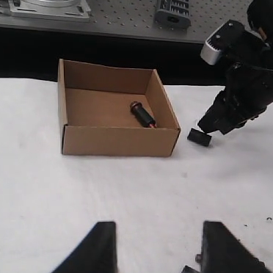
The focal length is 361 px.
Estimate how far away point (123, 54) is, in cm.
65.1
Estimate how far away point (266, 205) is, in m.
0.484
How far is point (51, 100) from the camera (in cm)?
53.1
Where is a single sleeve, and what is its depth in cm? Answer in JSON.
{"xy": [199, 136], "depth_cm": 53.8}
